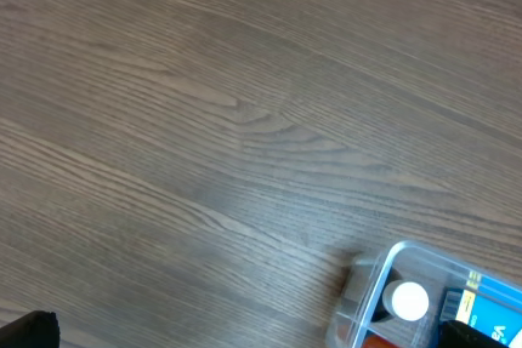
1. What does the white cap located at column 407, row 301 measure across? Reply in plain English.
I'd put it at 3.4 centimetres.
2. In this picture, how far from the camera is the white cap located at column 407, row 301? Reply in plain English.
30.4 centimetres, roughly.
